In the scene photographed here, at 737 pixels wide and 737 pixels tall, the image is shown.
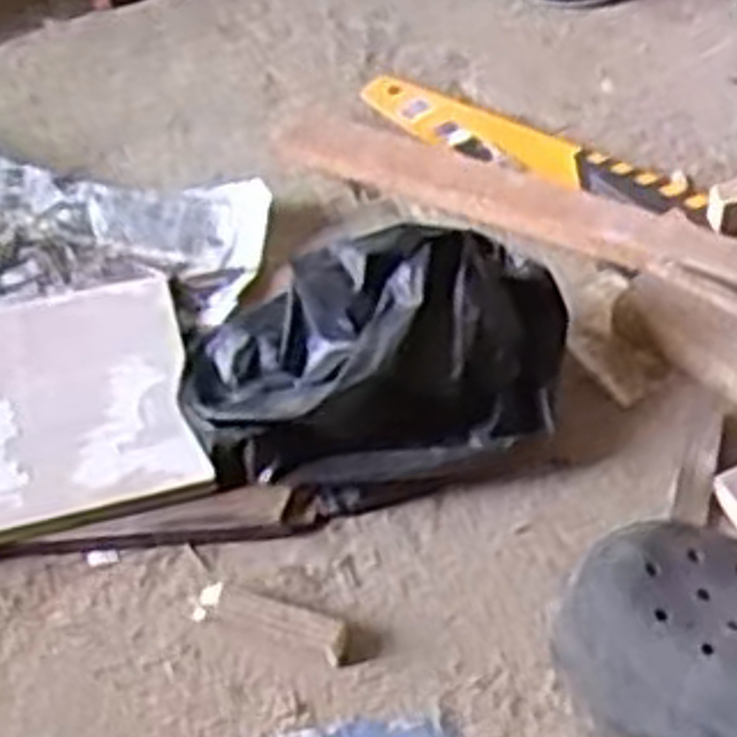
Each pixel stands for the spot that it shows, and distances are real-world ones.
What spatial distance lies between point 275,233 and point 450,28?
0.27 metres

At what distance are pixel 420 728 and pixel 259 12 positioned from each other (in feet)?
2.10

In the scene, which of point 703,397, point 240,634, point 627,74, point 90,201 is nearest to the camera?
point 240,634

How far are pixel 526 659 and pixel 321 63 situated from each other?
0.51 metres

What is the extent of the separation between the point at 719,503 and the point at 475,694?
0.550 ft

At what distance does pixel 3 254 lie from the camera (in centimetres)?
83.7

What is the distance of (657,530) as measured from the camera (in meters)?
0.59

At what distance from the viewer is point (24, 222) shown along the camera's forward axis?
33.52 inches

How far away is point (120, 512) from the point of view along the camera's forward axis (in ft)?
2.21

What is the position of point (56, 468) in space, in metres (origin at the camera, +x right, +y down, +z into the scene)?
(-0.158, 0.052, 0.691)

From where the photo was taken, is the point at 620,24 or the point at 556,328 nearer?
the point at 556,328

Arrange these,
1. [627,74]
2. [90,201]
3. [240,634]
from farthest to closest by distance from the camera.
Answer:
[627,74]
[90,201]
[240,634]

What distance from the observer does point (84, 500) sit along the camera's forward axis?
2.221ft

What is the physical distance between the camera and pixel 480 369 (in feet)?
2.21

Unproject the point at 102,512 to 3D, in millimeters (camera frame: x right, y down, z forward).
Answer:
(-132, 73, 674)

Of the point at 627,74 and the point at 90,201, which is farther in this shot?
the point at 627,74

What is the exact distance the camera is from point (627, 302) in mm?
769

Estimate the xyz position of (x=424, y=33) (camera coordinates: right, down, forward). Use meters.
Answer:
(0.043, -0.249, 1.002)

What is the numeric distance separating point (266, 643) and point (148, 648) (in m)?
0.06

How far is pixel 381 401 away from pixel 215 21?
0.45m

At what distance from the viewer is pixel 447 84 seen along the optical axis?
3.140ft

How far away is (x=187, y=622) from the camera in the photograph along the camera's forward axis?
65.1 cm

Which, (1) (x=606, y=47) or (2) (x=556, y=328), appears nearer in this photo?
(2) (x=556, y=328)
